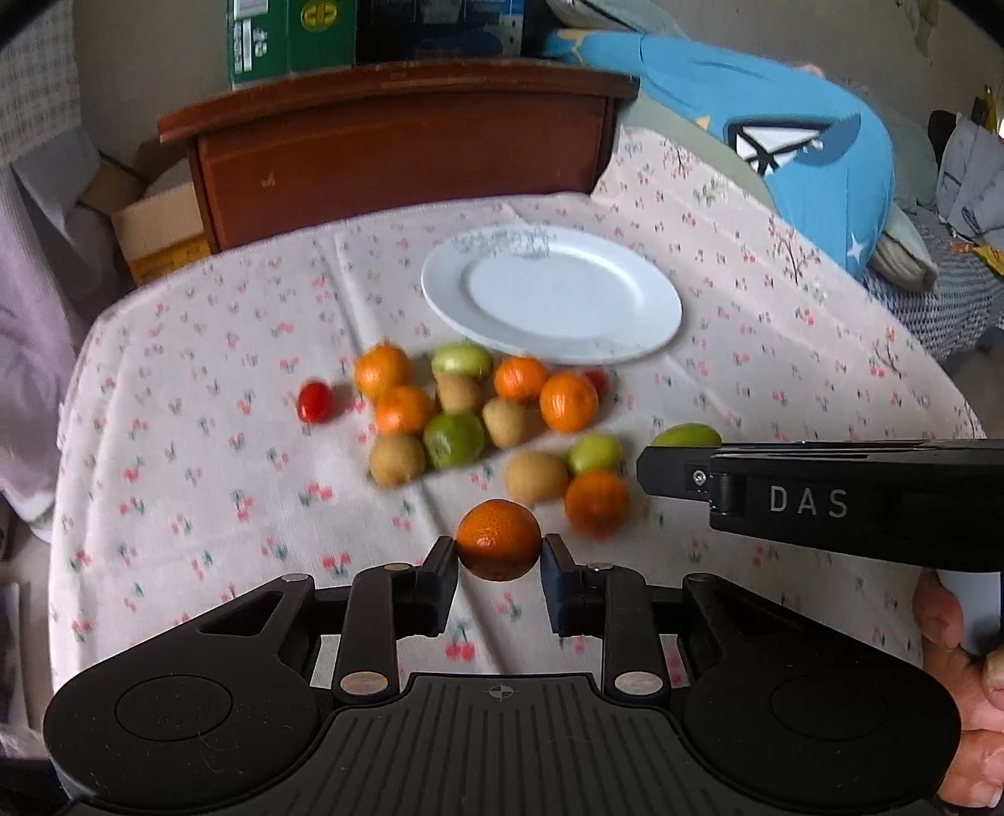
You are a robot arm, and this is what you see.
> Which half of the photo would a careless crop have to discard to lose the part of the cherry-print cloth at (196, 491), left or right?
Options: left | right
left
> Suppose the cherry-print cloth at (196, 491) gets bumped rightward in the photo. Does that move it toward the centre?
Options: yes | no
yes
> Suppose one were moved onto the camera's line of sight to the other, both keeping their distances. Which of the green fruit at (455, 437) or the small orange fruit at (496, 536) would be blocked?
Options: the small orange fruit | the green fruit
the green fruit
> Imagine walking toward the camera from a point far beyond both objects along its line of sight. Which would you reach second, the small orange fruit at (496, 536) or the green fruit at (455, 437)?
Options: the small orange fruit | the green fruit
the small orange fruit
